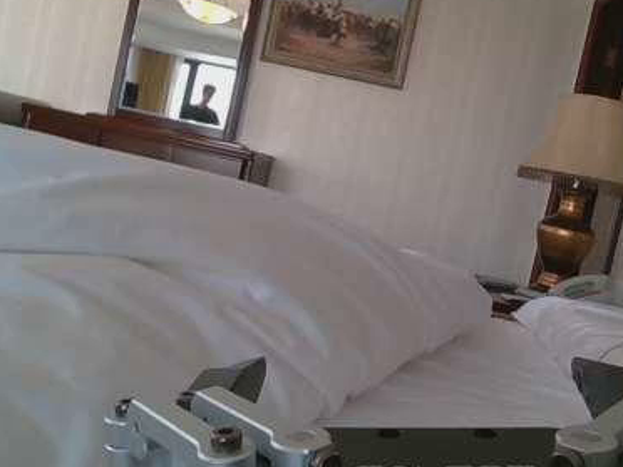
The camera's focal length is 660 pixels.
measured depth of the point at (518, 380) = 44.3 inches.
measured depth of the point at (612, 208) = 95.8 inches.
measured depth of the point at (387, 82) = 140.6 inches.
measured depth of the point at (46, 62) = 150.0 inches.
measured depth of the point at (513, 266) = 140.0 inches.
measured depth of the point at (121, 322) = 19.6 inches.
